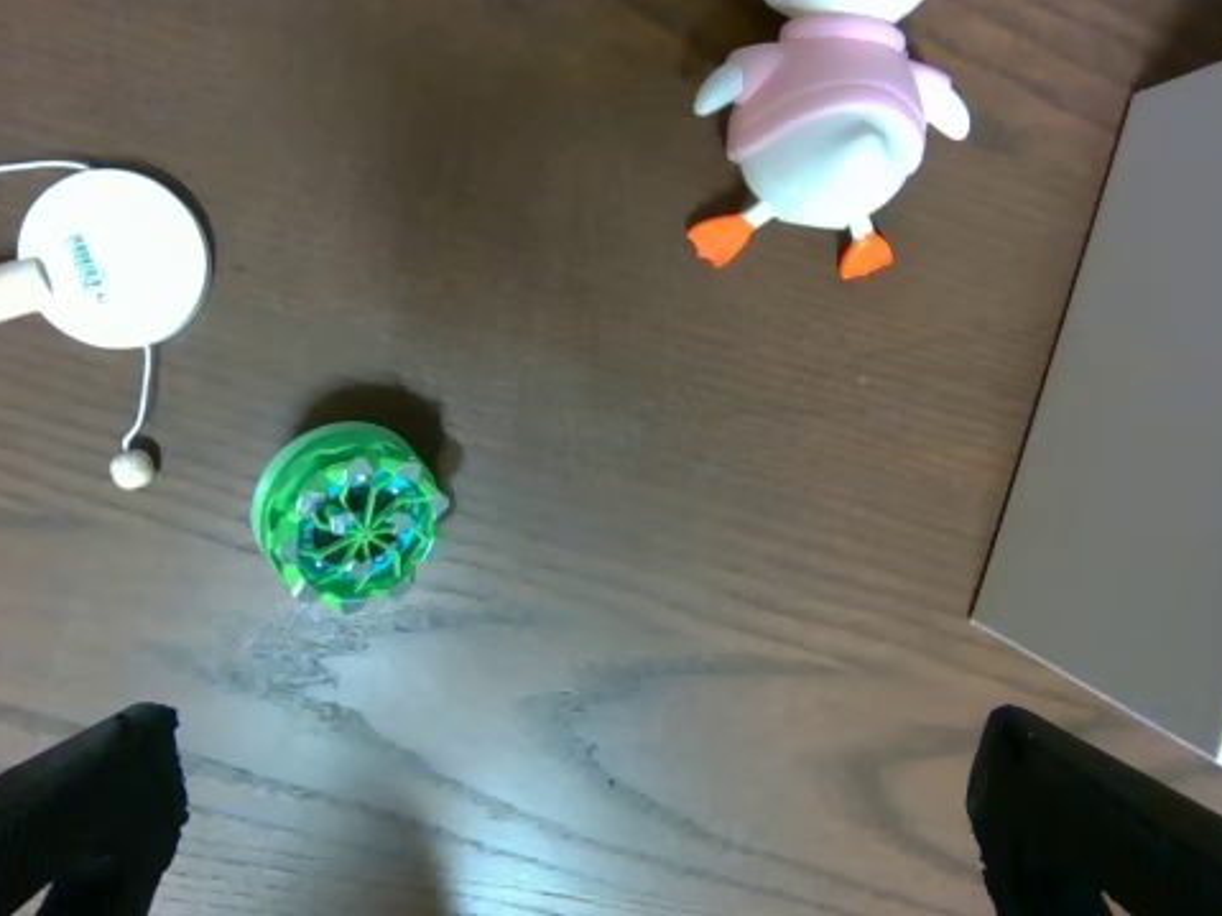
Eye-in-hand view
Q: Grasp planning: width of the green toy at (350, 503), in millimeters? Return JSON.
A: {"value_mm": 48}
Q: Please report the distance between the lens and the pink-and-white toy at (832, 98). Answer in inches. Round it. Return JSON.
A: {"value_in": 8}
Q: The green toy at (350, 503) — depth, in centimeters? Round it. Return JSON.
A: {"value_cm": 23}
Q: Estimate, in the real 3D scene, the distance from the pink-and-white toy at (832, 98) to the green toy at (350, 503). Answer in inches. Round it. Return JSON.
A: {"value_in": 7}
